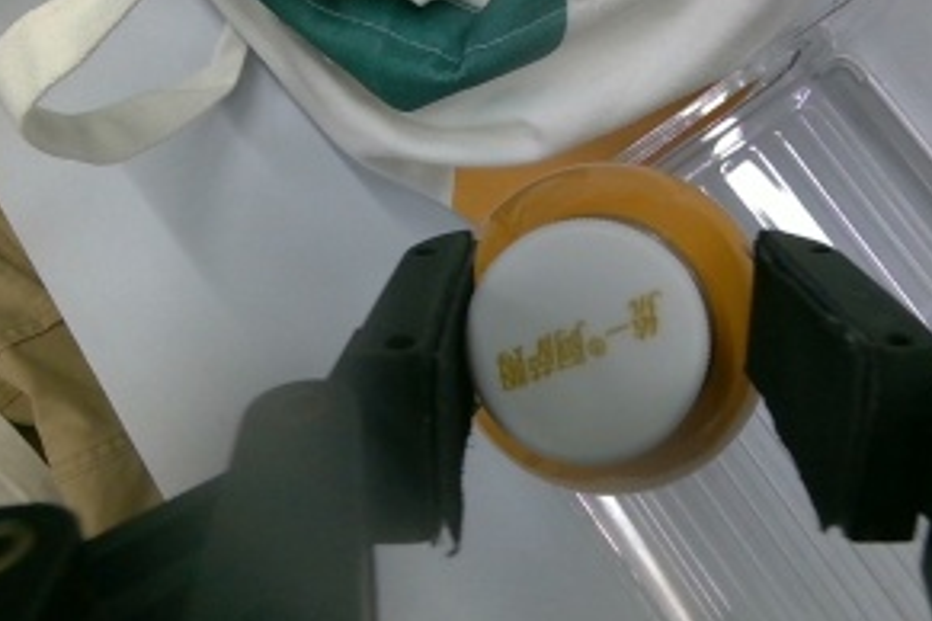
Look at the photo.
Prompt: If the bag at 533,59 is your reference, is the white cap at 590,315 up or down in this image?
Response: down

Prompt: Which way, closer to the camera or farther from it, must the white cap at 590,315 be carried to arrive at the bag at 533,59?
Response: farther

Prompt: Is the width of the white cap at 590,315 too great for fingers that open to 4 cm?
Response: no

